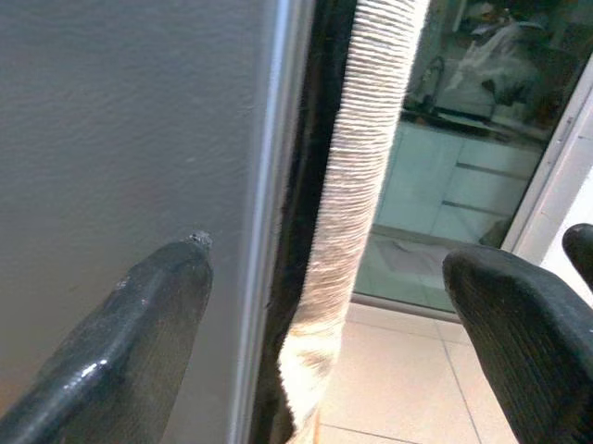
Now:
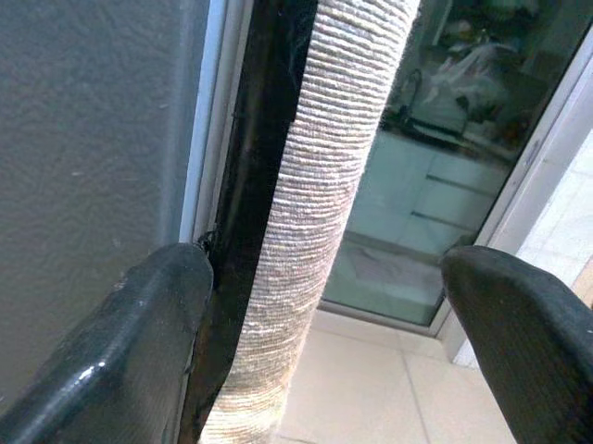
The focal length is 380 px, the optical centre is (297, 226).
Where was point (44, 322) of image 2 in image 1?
hidden
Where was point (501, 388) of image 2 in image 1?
on the gripper
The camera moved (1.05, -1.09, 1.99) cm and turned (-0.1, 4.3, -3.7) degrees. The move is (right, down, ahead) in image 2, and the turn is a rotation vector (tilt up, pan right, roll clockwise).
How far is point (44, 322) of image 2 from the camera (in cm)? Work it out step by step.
Match in image 1: hidden, so can't triangulate
Depth ≈ 11.1 cm
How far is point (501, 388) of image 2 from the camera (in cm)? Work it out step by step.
Match in image 1: it moves with the camera, so can't triangulate
Depth ≈ 7.7 cm
